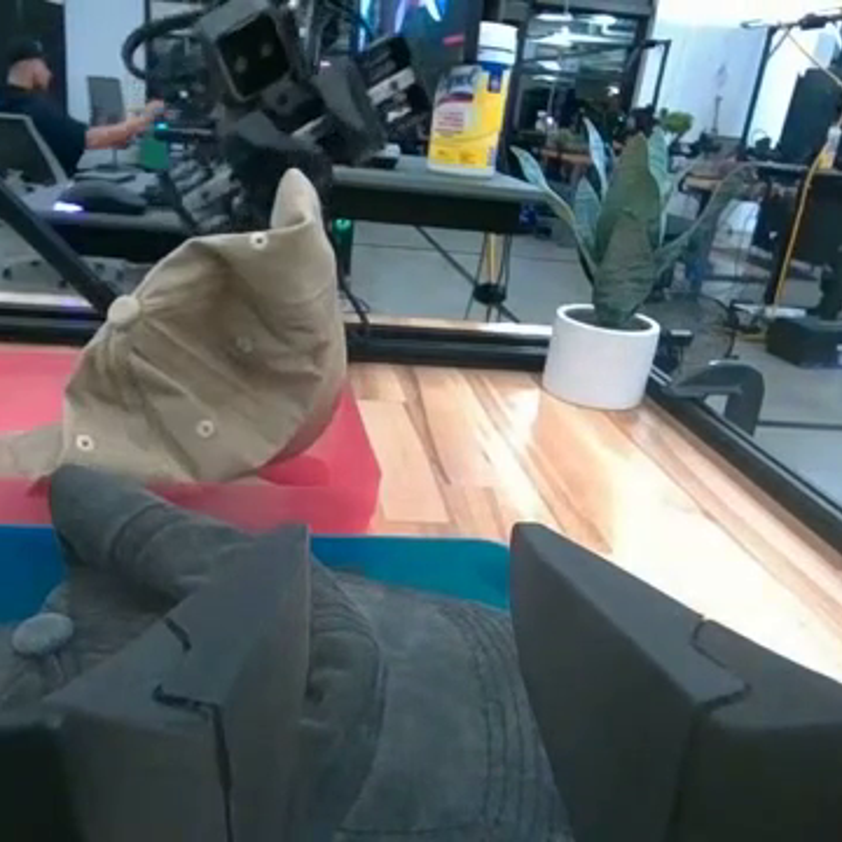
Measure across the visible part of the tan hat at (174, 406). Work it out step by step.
True size: about 9.3 cm
Edges: (107, 321), (232, 479)
Size in the image = sqrt((232 - 107)^2 + (479 - 321)^2) = 201 px
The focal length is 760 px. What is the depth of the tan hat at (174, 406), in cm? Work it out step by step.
Depth = focal length * true size / size in the image = 760 * 9.3 / 201 = 35.2 cm
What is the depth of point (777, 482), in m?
0.565
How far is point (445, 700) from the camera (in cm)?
22.8
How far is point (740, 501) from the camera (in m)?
0.554
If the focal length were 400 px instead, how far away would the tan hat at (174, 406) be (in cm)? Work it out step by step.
Depth = focal length * true size / size in the image = 400 * 9.3 / 201 = 18.5 cm
